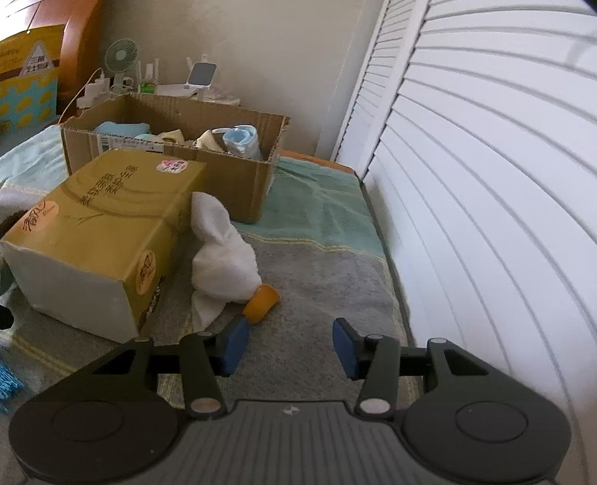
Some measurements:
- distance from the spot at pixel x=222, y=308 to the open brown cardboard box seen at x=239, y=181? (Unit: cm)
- Around 10.6 cm
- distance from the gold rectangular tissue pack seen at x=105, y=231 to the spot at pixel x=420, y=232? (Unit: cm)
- Around 23.6 cm
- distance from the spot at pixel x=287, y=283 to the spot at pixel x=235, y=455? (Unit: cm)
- Around 16.3 cm
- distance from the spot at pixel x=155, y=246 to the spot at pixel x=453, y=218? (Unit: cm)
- Around 20.1 cm
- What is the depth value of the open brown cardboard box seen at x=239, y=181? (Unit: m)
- Around 0.226 m
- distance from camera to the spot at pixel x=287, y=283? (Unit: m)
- Around 0.201 m
